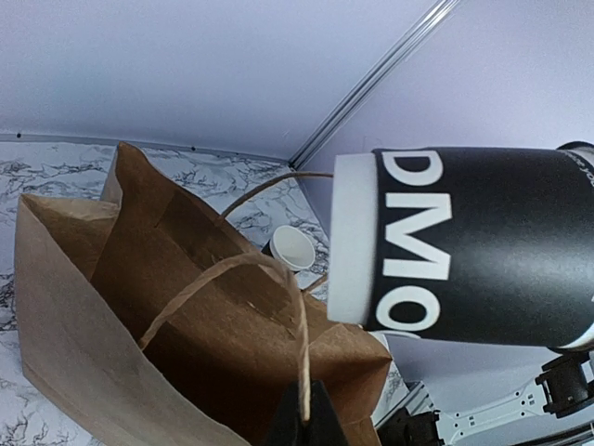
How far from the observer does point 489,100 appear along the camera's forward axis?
57.4 cm

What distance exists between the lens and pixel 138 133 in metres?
0.597

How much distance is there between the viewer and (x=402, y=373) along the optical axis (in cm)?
74.4

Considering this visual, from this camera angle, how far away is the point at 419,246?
0.079m

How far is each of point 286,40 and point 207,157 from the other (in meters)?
0.325

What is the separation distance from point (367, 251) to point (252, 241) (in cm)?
57.5

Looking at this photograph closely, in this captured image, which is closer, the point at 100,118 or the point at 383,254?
the point at 383,254

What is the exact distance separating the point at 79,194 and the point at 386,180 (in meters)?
0.547

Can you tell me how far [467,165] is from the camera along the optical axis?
83mm

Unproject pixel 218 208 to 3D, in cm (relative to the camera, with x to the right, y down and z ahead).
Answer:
(-17.5, -4.2, 63.6)

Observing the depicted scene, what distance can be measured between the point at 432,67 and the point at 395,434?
0.824m

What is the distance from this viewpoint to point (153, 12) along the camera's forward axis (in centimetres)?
39.5

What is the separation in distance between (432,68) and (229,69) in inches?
19.02

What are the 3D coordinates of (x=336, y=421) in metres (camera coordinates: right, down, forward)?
(0.008, 0.048, 0.068)

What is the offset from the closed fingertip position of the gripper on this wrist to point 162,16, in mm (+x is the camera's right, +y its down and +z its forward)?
(-237, -412, 317)

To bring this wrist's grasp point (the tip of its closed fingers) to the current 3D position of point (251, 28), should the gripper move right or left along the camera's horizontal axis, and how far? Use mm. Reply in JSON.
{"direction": "left", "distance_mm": 100}

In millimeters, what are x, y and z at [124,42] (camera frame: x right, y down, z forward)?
(-306, -321, 414)

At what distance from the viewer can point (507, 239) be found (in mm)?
73

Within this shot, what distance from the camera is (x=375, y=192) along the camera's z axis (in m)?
0.085

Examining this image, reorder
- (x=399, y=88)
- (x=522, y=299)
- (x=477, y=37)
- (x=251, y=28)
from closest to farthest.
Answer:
(x=522, y=299), (x=251, y=28), (x=477, y=37), (x=399, y=88)

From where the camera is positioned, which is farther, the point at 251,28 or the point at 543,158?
the point at 251,28

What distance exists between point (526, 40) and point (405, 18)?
0.299 meters

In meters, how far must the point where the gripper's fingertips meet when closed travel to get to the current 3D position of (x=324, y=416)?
0.024

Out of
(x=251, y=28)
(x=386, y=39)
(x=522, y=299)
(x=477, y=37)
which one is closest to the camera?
(x=522, y=299)

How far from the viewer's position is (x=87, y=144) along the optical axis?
0.507 m

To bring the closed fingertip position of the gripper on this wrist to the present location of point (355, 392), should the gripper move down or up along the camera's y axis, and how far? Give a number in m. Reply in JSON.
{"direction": "down", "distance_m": 0.071}

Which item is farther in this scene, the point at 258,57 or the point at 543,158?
the point at 258,57
